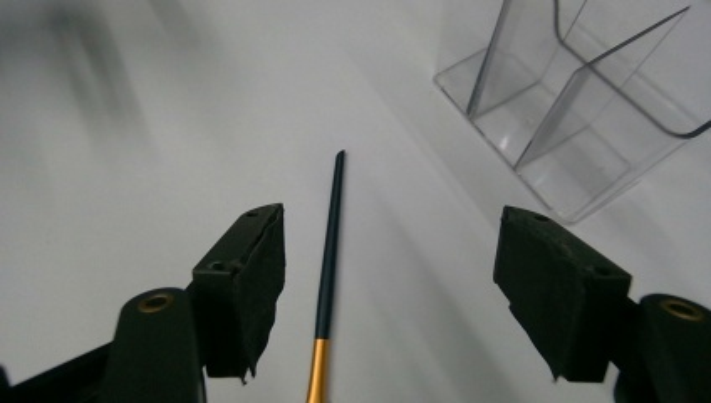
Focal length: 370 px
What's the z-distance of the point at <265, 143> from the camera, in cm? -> Roughly 24.1 cm.
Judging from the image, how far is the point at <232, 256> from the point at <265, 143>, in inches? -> Roughly 7.1 in.
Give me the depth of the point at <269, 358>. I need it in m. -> Roughly 0.187 m.
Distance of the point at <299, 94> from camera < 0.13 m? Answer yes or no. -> No.
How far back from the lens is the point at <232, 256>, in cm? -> Roughly 7.2 cm.
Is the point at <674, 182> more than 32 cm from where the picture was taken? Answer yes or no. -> No.
